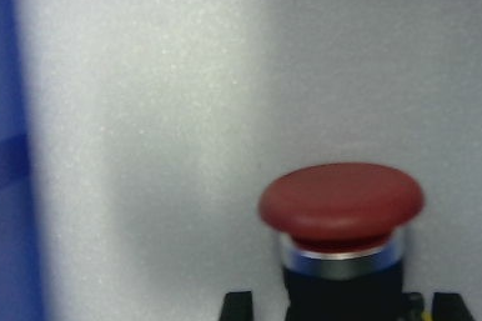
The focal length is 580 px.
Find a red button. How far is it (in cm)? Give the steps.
Position in the image: (332, 206)
Opposite edges: (259, 206), (421, 206)
Apparent span = 421 − 259 = 162 px
Actual span ≈ 3.9 cm
Depth = focal length × actual span ÷ apparent span = 580 × 3.9 ÷ 162 = 14.0 cm
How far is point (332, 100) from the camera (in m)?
0.154
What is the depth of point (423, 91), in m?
0.154
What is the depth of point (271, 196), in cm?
14.0
